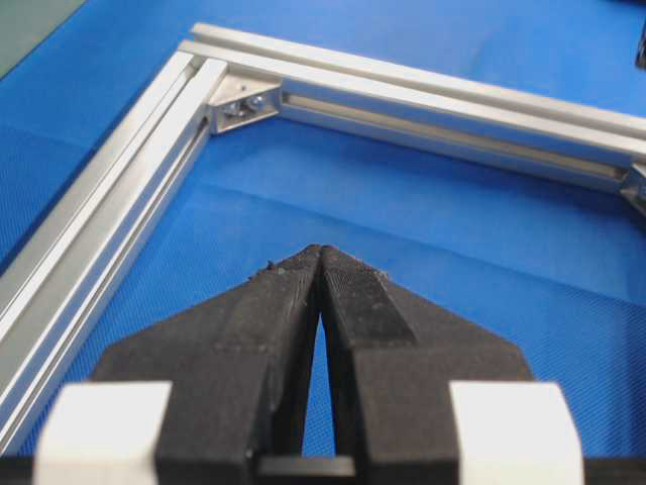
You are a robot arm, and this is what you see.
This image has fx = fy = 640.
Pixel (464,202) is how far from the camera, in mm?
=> About 306 mm.
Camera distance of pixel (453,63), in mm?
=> About 381 mm.
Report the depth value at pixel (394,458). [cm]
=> About 6.1 cm.
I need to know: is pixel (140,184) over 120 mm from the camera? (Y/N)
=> Y.
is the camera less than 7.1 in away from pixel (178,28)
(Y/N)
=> N.
